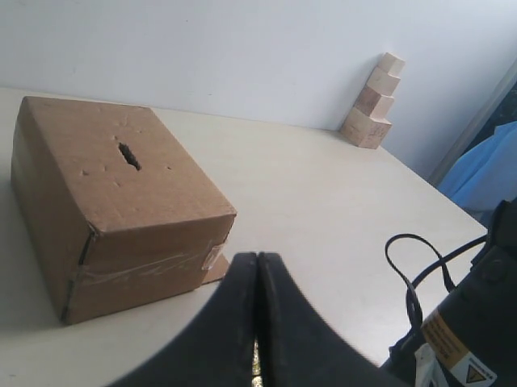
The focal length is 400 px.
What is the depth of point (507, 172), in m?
1.799
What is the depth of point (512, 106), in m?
1.763
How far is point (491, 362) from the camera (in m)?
0.226
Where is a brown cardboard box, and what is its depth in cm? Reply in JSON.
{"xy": [128, 222], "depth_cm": 29.2}
